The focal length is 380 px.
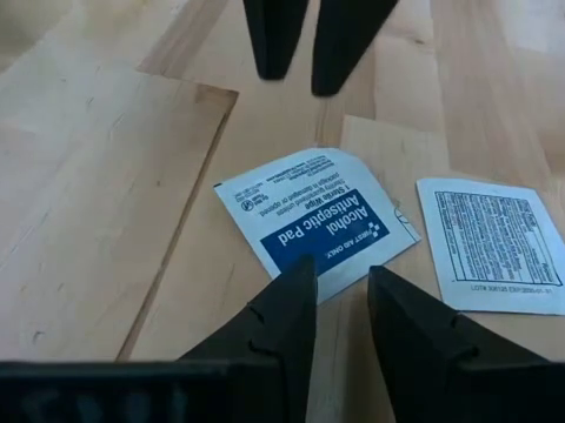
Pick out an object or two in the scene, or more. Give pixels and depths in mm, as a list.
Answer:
- plain packet [500,244]: 115 mm
- blue-print packet [319,223]: 115 mm

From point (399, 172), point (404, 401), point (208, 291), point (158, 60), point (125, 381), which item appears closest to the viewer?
point (125, 381)

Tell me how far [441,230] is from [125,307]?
0.09 meters

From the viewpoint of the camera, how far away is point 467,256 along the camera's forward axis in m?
0.11

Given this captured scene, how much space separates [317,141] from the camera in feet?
0.43

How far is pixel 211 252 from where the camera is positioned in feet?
0.35

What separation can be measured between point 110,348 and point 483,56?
18.6cm

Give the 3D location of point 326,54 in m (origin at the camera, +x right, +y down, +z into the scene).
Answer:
(0.013, -0.045, 0.108)

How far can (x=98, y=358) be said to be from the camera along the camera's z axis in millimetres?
91

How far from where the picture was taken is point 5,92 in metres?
0.14

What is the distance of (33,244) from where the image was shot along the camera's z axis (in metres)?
0.11

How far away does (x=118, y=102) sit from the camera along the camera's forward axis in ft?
0.46

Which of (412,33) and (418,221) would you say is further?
(412,33)

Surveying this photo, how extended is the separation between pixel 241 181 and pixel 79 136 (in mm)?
57

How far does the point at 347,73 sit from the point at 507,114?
7.9 centimetres

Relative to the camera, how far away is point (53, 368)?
3.7 centimetres

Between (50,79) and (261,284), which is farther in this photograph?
(50,79)

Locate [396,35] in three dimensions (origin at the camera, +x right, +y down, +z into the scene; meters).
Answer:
(0.055, -0.085, 0.180)
